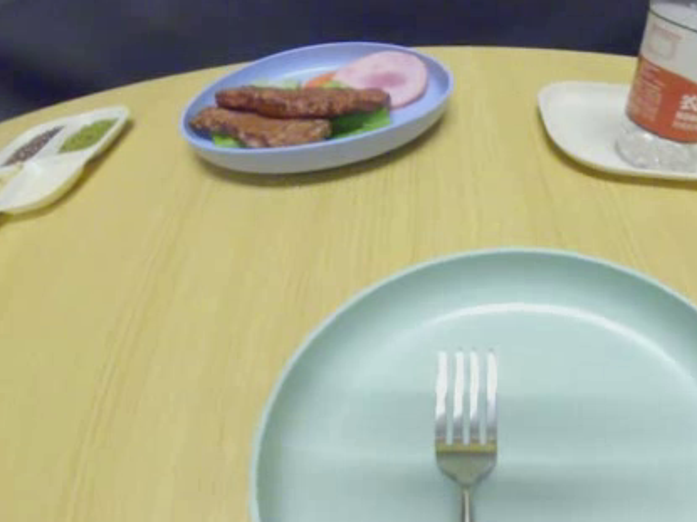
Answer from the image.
Camera distance of point (31, 277) (mm)? Leave out the unit.
333
Is point (335, 299) farther from the camera than the plate at (652, 454), or is it the other way around?
point (335, 299)
Work out how far point (62, 247) is from the camera's viewpoint. [mm] Leave out the unit.
352
